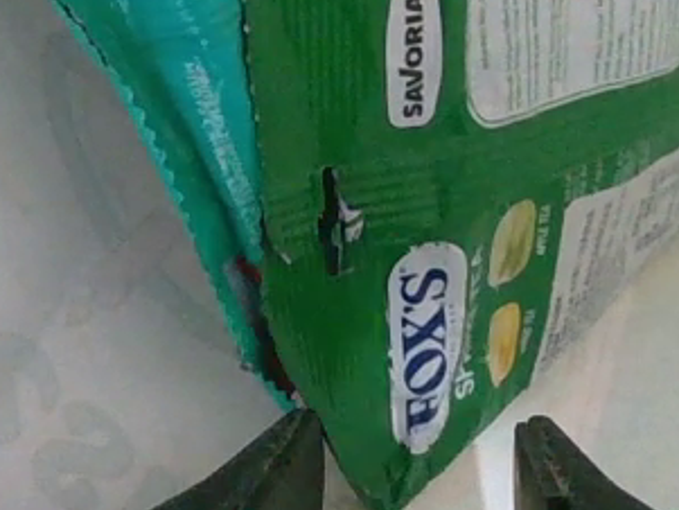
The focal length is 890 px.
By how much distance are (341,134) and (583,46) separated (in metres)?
0.051

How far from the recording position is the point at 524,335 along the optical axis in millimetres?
179

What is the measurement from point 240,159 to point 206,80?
0.45 inches

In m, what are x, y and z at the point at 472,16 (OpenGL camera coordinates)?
(0.020, 0.036, -0.135)

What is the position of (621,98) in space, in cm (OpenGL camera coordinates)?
(5.3, 3.0, -16.5)

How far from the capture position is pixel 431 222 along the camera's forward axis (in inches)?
5.69

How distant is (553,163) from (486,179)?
0.018 m

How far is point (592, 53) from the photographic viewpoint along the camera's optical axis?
15.4cm

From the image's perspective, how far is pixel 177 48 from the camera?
0.113 m

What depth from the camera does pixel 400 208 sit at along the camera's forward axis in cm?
13.9

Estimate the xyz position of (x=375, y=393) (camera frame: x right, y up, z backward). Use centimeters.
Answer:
(0.6, -2.4, -15.1)

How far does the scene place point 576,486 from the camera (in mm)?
101

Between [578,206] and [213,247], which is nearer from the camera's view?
[213,247]

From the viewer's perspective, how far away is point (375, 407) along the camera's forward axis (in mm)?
152

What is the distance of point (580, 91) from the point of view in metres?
0.156

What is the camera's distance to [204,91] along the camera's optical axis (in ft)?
0.381

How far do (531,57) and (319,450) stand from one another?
7.3cm

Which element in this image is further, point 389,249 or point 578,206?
point 578,206

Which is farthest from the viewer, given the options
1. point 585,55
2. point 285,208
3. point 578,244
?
point 578,244

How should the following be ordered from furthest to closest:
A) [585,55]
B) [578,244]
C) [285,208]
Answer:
1. [578,244]
2. [585,55]
3. [285,208]

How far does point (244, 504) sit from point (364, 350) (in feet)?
0.161

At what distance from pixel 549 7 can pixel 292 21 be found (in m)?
0.049
